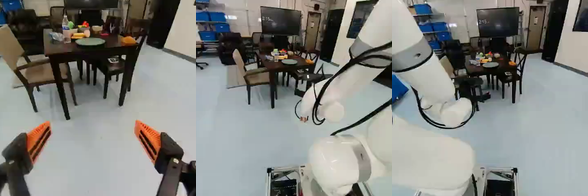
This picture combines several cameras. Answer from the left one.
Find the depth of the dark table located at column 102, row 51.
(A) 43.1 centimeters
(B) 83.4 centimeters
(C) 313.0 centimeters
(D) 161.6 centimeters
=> (B)
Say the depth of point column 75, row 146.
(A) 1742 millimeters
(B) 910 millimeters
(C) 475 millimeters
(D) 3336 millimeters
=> (B)
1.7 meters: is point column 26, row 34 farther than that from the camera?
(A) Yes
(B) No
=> (A)
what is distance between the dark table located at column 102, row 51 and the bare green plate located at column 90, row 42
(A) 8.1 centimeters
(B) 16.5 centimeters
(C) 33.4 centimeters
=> (B)
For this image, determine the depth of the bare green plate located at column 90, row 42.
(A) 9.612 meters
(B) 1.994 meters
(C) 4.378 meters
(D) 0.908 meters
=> (D)
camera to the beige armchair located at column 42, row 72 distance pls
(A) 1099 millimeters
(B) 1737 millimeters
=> (A)
